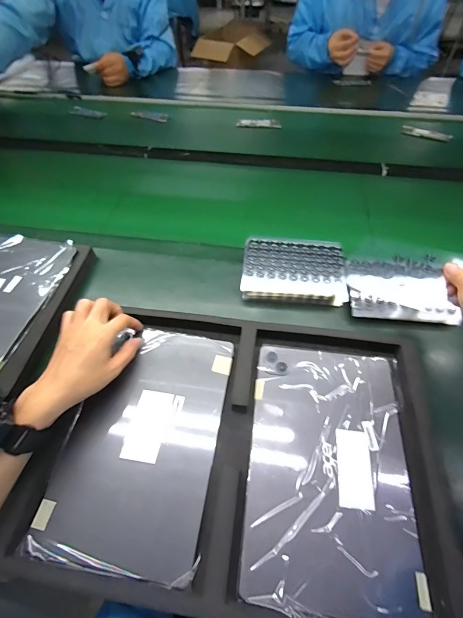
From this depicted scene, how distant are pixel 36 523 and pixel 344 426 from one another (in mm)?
339

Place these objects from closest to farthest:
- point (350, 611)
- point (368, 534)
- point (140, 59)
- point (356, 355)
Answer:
1. point (350, 611)
2. point (368, 534)
3. point (356, 355)
4. point (140, 59)

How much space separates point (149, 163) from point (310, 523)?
77.8 centimetres

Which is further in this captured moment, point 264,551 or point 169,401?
point 169,401

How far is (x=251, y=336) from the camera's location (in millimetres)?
404

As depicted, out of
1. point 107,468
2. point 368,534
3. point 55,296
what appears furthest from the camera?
point 55,296

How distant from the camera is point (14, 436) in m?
0.282

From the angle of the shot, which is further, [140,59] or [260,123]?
[140,59]

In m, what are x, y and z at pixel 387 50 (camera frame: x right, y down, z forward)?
(0.527, -0.870, 1.024)

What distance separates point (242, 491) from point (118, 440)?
150 millimetres

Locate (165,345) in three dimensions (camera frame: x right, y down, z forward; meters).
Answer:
(-0.091, 0.049, 0.414)

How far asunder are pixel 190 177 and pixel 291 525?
0.704m

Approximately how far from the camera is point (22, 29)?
1.019m

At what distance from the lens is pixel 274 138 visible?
96.8 centimetres

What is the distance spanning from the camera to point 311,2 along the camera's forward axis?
1.063m

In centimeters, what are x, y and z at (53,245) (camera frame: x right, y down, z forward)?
(-29.8, -10.7, 50.9)

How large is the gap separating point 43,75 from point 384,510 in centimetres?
172.4

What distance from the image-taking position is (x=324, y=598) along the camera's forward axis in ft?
0.878

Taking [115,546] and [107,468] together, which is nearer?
[115,546]

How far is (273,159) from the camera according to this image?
73.0 cm

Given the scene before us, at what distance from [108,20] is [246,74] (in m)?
0.542

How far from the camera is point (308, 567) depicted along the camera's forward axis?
0.281 m

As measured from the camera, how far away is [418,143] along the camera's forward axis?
867 mm
